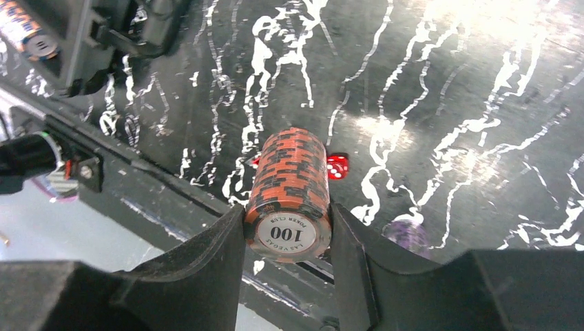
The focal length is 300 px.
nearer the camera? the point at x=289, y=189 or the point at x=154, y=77 point at x=289, y=189
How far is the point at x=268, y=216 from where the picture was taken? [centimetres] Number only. 12.5
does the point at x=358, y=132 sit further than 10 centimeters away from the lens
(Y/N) Y
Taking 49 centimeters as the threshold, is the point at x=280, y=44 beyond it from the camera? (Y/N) N
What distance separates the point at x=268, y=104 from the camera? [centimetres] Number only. 29.6
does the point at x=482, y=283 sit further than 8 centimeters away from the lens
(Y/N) N
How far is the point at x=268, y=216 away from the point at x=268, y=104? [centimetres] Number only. 19.1
